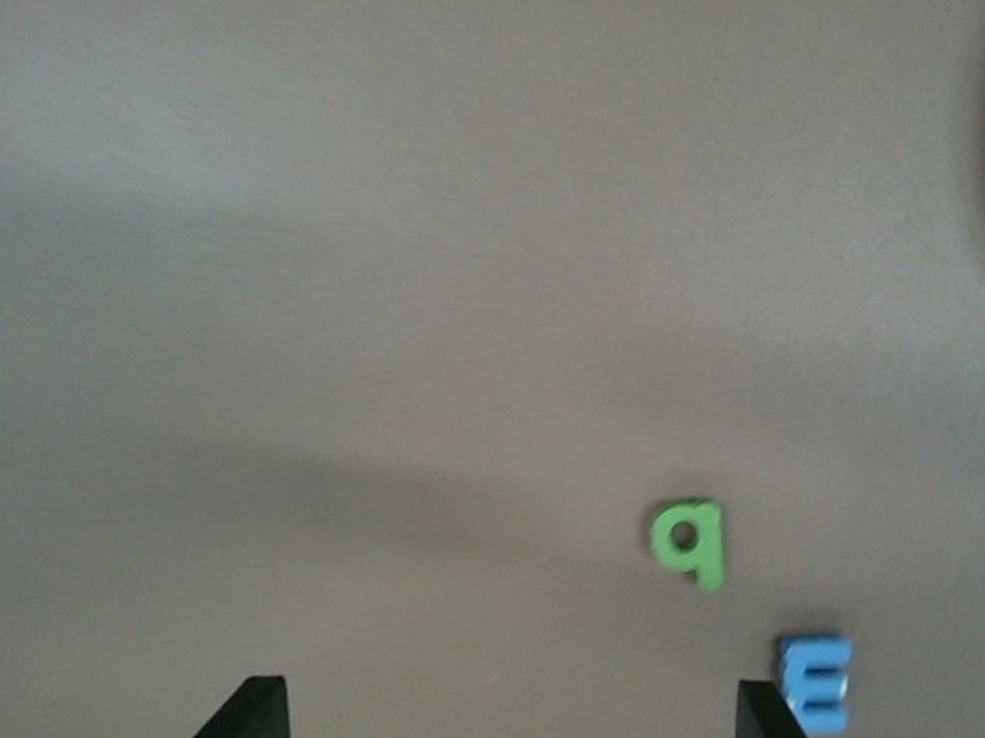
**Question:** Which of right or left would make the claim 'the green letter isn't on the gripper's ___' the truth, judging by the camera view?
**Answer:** left

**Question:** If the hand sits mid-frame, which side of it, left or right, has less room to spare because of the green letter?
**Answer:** right

